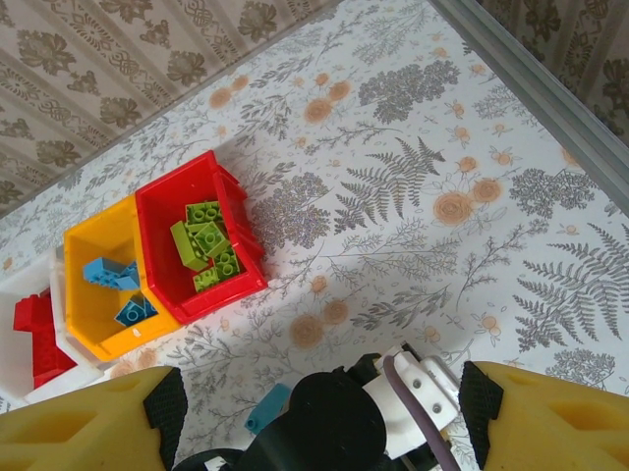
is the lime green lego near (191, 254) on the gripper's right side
No

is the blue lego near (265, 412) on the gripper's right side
No

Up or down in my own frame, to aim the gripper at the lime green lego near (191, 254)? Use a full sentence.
To aim directly at the lime green lego near (191, 254), the end effector must shift, in its own frame, down.

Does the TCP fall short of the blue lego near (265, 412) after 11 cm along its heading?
Yes

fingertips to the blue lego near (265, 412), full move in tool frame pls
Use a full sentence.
The TCP reaches the blue lego near (265, 412) after a tool-frame translation of 5.2 cm to the left, 25.7 cm down and 20.7 cm forward.

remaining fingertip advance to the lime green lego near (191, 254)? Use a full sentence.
The axial distance from the jaws to the lime green lego near (191, 254) is 36.1 cm.

